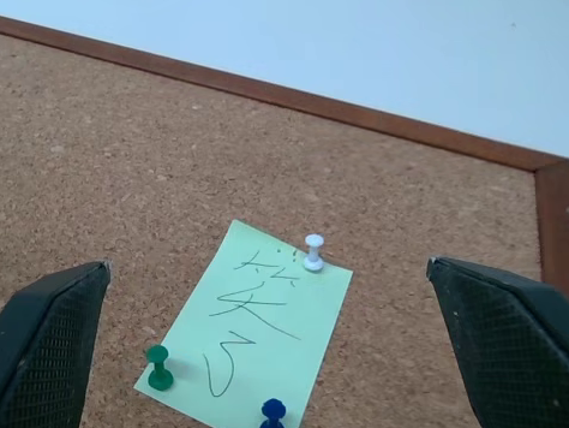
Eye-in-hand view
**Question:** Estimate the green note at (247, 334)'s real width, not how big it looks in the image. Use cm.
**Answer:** Best guess: 4.9 cm.

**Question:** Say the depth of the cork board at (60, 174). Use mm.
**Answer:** 209 mm or so.

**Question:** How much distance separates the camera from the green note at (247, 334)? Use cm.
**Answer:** That's 15.8 cm.

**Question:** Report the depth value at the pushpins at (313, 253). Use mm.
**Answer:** The camera is 173 mm from the pushpins at (313, 253).

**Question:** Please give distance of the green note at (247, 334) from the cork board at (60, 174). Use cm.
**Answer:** Estimated: 11.2 cm.

